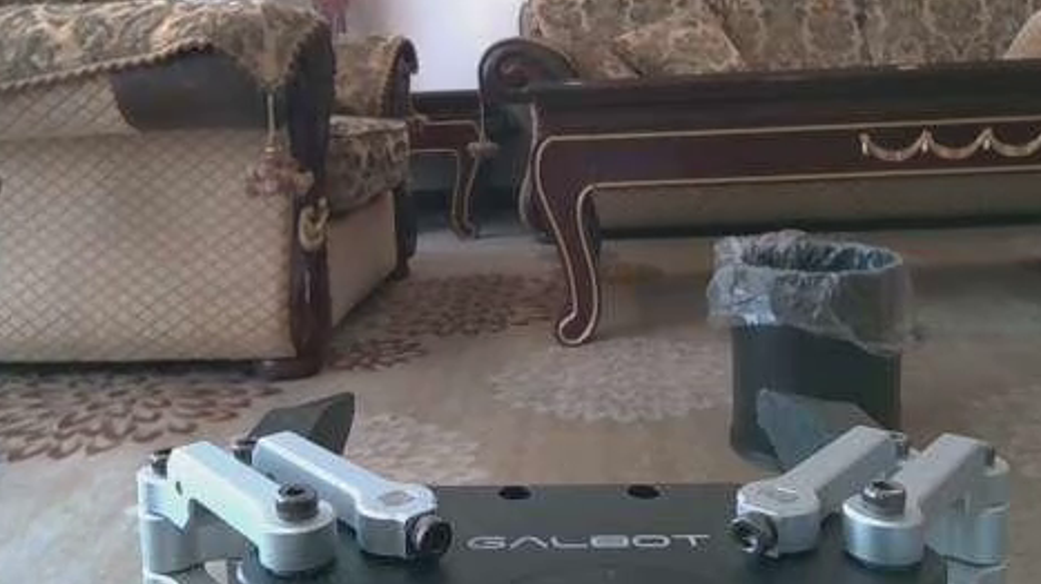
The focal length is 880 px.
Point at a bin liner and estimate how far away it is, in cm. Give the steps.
Location: (845, 290)
Endpoints: (716, 268), (910, 307)
Apparent span = √((910 - 716)² + (307 - 268)²) = 198 px
Physical span ≈ 22.9 cm
Depth = focal length · physical span / apparent span = 880 · 22.9 / 198 = 101.8 cm
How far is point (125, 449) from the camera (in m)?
1.279
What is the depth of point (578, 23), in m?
3.295
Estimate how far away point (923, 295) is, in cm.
191.6
